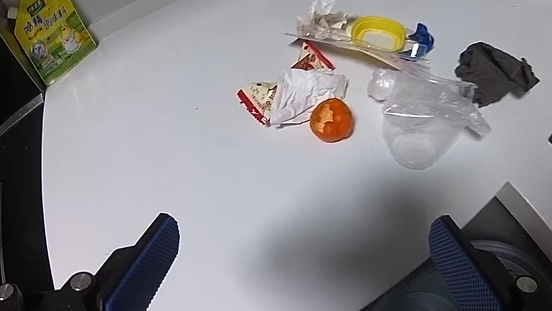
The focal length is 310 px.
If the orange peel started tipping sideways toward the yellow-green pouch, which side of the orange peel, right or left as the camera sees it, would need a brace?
Left.
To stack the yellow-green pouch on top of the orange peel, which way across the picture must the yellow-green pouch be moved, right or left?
Right.
